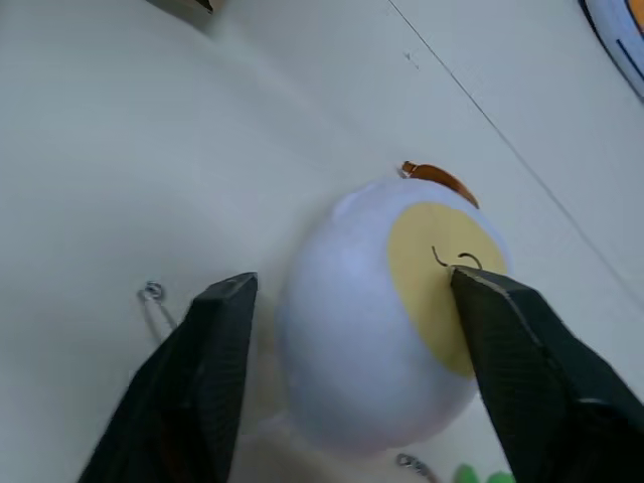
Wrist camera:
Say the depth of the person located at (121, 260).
not found

In this image, is the point at (361, 199) over 3 in away from the camera?
yes

Could you tell me how far apart the point at (461, 339) and the point at (230, 240) really are?
about 3 in

I want to know how far the point at (346, 430) is from the white egg plush located at (372, 322).
about 1 in

